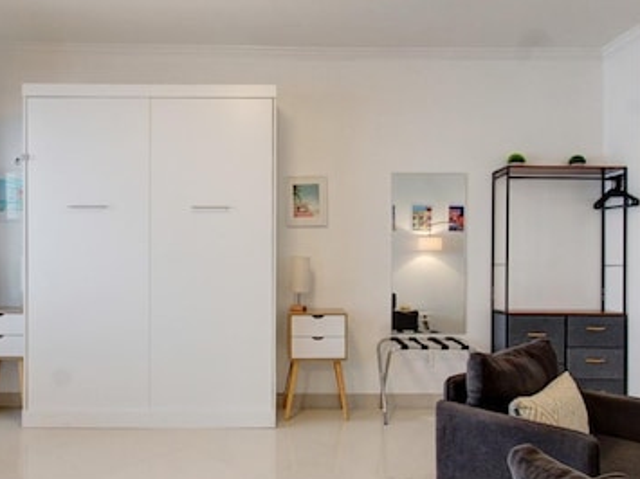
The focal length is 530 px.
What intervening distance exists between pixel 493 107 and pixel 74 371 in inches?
145

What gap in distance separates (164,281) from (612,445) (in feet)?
8.81

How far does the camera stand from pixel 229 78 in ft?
13.5

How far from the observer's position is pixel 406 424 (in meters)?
3.76

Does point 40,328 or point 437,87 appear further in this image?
point 437,87

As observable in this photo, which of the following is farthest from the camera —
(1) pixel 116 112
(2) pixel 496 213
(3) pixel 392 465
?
(2) pixel 496 213

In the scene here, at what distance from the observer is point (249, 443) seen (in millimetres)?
3263

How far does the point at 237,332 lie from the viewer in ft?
11.8

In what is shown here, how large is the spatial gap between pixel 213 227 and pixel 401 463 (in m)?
1.91

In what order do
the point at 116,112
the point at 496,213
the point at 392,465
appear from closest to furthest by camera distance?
the point at 392,465, the point at 116,112, the point at 496,213

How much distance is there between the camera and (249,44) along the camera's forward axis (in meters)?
4.04

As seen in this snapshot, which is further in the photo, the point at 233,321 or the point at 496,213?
the point at 496,213

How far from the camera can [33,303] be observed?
3.45 meters

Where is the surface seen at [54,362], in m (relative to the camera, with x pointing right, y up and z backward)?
(-1.82, -0.85, -3.46)

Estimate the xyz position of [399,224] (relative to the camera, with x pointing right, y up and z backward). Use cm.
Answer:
(60, 11, -420)

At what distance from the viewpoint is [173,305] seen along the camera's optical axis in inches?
140

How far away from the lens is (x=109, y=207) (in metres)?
3.53

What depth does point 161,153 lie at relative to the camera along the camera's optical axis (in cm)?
357

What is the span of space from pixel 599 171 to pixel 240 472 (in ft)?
10.9

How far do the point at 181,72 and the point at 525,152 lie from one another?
9.02ft

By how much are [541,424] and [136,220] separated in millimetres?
2733

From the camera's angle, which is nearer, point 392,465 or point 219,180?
point 392,465

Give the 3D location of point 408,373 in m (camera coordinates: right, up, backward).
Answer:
(0.68, -1.07, -4.19)
